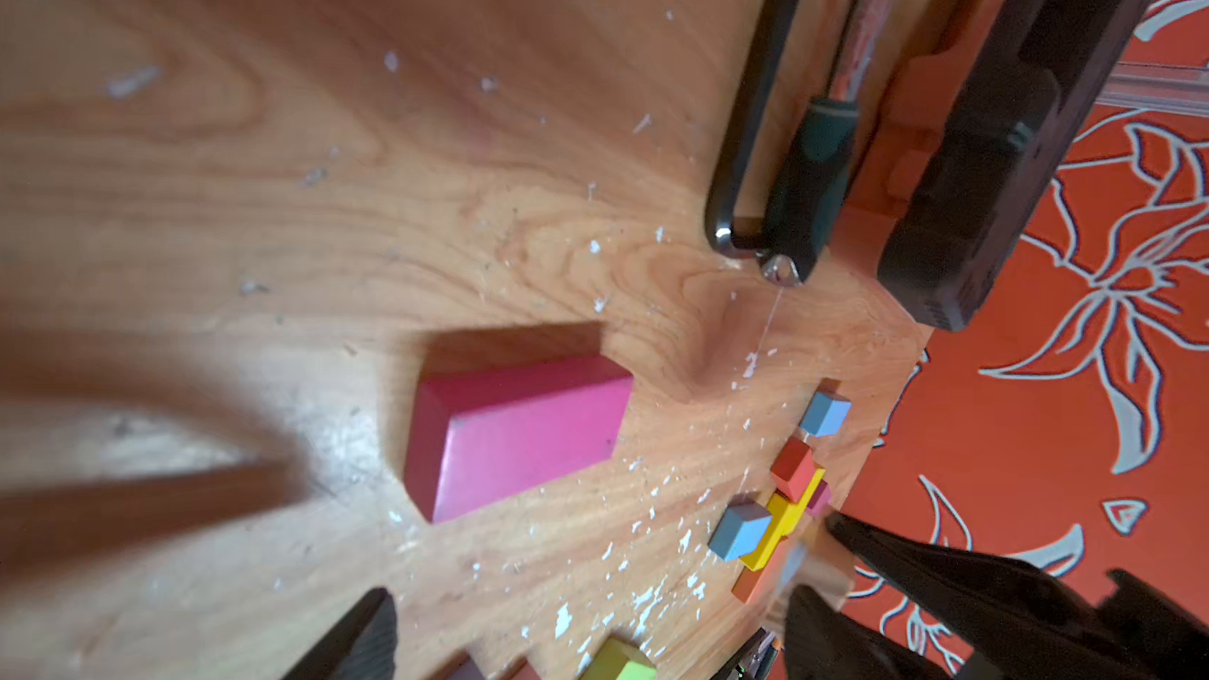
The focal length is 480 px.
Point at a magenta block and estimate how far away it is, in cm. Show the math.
Pixel: (519, 436)
Opposite edges: (510, 365), (525, 490)
Size in pixels = √((525 − 510)² + (490 − 365)²) = 126 px
Real size ≈ 3.0 cm
Distance = focal length × real size ÷ size in pixels = 480 × 3.0 ÷ 126 = 11.4 cm
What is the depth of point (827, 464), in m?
0.489
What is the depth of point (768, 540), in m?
0.369
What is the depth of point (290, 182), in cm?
7.2
